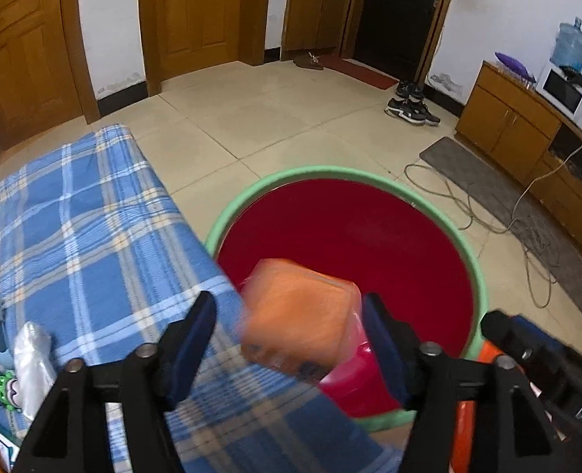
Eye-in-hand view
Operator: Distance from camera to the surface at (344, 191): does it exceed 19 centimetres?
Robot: Yes.
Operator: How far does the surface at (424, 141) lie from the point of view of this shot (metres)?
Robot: 1.391 metres.
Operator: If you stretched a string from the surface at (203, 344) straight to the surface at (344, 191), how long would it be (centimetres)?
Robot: 23.4 centimetres.
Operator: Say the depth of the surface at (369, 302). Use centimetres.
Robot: 10.6 centimetres.
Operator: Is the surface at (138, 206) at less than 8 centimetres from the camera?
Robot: No.
